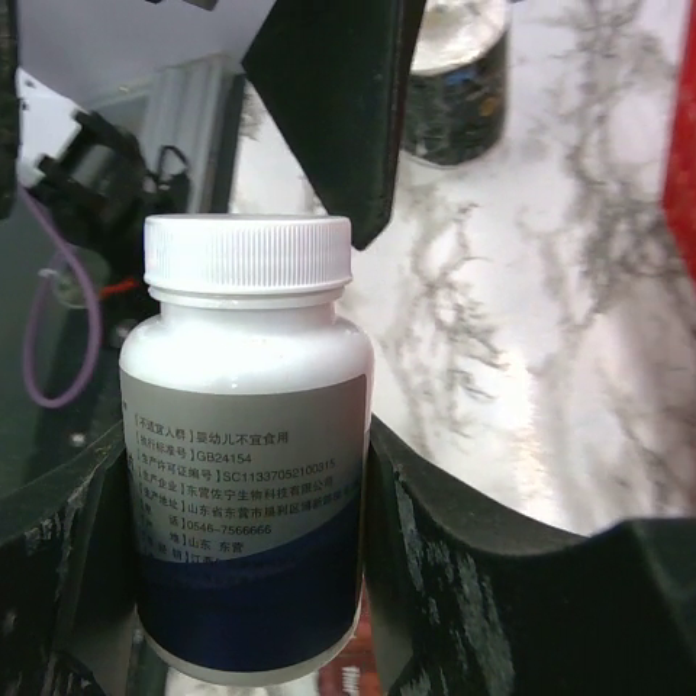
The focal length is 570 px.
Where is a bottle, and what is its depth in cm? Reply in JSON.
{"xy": [248, 380], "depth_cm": 9.1}
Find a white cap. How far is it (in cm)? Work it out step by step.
Position in the image: (206, 254)
Edges: (145, 255), (350, 255)
Span in the image = 350 - 145 = 205 px
Physical span ≈ 3.6 cm
Depth = focal length × physical span / span in the image = 570 × 3.6 / 205 = 10.0 cm
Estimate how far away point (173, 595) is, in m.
0.106
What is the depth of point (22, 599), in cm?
6.9
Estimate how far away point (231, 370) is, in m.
0.092
